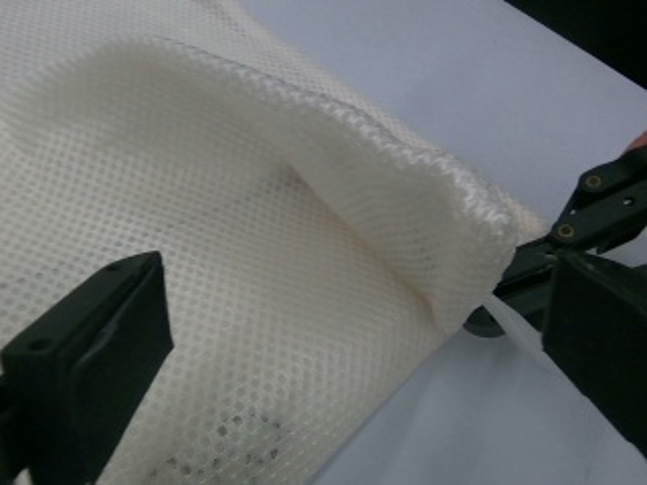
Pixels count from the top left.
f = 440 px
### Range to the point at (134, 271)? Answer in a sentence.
The estimated depth of the point at (134, 271) from the camera is 8.4cm.

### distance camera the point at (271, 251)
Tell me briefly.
The point at (271, 251) sits 18.1cm from the camera.

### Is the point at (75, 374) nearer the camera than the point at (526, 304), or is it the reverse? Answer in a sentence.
Of the point at (75, 374) and the point at (526, 304), nearest the camera position is the point at (75, 374).

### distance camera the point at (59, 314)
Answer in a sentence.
The z-distance from the camera to the point at (59, 314) is 6.9cm.

